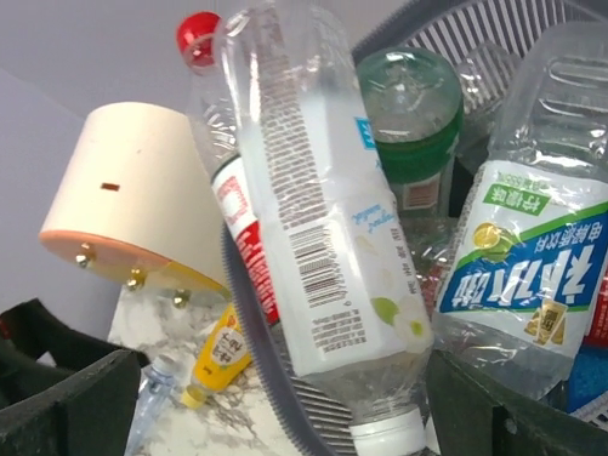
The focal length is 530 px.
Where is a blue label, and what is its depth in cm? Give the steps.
Location: (551, 263)
Endpoints: (443, 298), (605, 255)
Size in pixels = √((605 - 443)² + (298 - 255)²) = 168 px
Actual size ≈ 6.5 cm
Depth = focal length × actual size / size in pixels = 530 × 6.5 / 168 = 20.5 cm
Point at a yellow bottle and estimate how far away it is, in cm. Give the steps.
Location: (222, 360)
Endpoints: (202, 350), (239, 373)
Size in pixels = √((239 - 202)² + (373 - 350)²) = 44 px
Actual size ≈ 5.5 cm
Depth = focal length × actual size / size in pixels = 530 × 5.5 / 44 = 66.2 cm
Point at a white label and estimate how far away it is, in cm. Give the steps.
Location: (540, 218)
Endpoints: (506, 332), (556, 175)
Size in pixels = √((556 - 506)² + (332 - 175)²) = 165 px
Actual size ≈ 6.7 cm
Depth = focal length × actual size / size in pixels = 530 × 6.7 / 165 = 21.5 cm
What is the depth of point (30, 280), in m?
0.836
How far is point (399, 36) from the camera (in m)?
0.316
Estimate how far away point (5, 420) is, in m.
0.096
